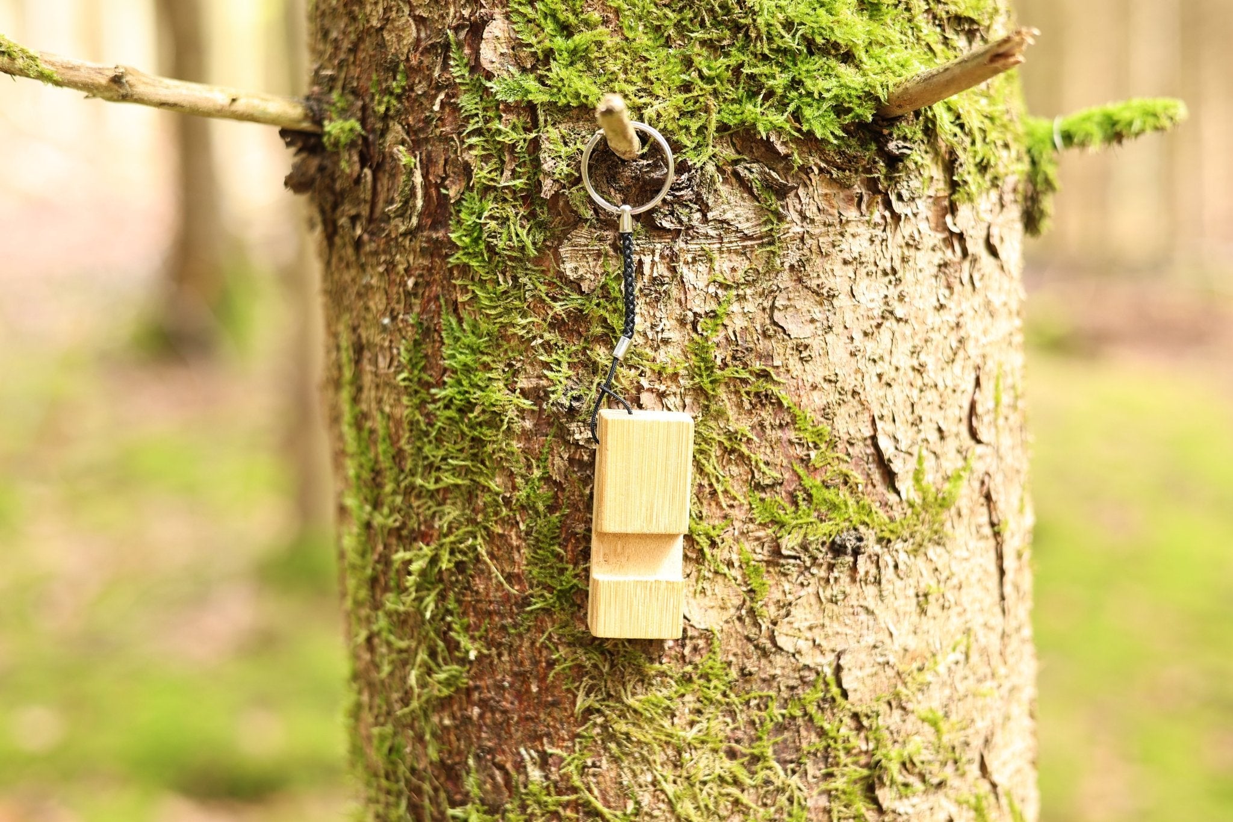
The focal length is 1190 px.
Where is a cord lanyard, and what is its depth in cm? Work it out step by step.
Location: (627, 258)
Edge pixels: (597, 440), (634, 122)
Size in pixels = sqrt((634 - 597)^2 + (440 - 122)^2) = 320 px
True size: about 9.6 cm
Depth = focal length * true size / size in pixels = 1190 * 9.6 / 320 = 35.7 cm
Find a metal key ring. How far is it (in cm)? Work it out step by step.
Location: (605, 202)
Edge pixels: (582, 182), (671, 161)
Size in pixels = sqrt((671 - 582)^2 + (182 - 161)^2) = 91 px
True size: about 2.7 cm
Depth = focal length * true size / size in pixels = 1190 * 2.7 / 91 = 35.3 cm
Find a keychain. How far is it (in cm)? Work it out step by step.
Location: (637, 477)
Edge pixels: (634, 126), (641, 636)
Size in pixels = sqrt((641 - 634)^2 + (636 - 126)^2) = 510 px
True size: about 15.3 cm
Depth = focal length * true size / size in pixels = 1190 * 15.3 / 510 = 35.7 cm
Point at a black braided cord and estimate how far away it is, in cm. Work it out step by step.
Location: (625, 333)
Edge pixels: (596, 441), (633, 234)
Size in pixels = sqrt((633 - 596)^2 + (441 - 234)^2) = 210 px
True size: about 6.3 cm
Depth = focal length * true size / size in pixels = 1190 * 6.3 / 210 = 35.7 cm
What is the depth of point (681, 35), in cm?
35.7
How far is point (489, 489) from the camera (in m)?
0.374
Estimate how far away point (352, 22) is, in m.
0.394
